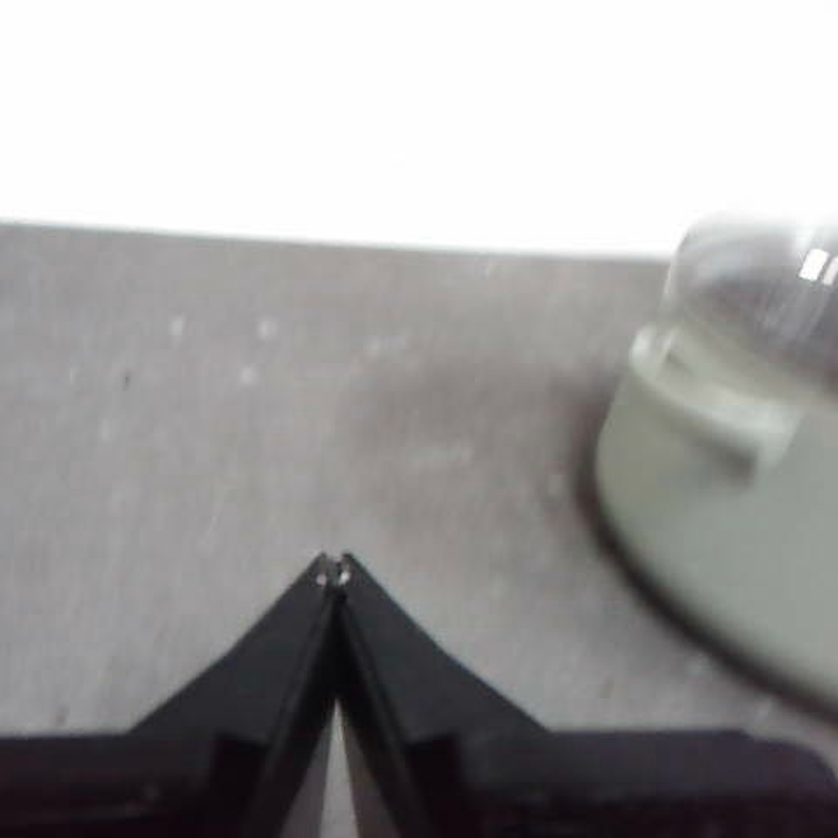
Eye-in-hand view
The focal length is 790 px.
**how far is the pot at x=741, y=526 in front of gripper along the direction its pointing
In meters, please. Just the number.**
0.164

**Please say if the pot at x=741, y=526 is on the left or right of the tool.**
right

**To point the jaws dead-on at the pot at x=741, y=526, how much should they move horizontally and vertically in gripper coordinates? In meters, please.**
0.160 right, 0.077 down

